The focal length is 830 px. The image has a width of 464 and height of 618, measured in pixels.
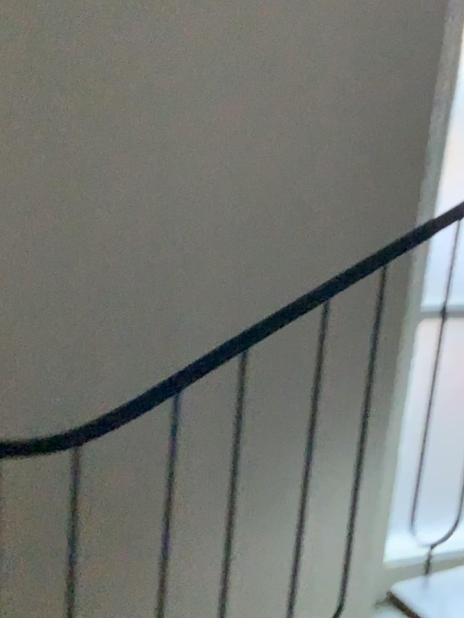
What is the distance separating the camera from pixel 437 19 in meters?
1.90

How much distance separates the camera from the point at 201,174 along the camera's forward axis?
71.6 inches

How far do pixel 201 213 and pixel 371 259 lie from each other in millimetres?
395

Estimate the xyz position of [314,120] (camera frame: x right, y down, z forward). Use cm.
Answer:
(19, -43, 188)

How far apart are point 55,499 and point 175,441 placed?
0.99ft

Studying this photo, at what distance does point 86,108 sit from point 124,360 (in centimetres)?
55

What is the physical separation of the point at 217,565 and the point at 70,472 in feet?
1.58

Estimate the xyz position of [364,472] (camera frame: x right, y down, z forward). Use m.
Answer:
(0.36, 0.44, 2.21)

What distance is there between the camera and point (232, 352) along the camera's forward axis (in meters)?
1.90

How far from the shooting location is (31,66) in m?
1.64

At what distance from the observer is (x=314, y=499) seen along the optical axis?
7.06ft

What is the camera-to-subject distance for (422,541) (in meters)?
2.56

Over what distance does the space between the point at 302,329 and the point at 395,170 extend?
0.44 m

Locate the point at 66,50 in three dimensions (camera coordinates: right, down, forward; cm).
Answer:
(-32, -51, 165)

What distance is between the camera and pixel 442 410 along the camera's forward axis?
2.52m

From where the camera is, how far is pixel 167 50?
1.72m

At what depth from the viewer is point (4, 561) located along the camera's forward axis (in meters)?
1.90

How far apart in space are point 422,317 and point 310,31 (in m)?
0.68
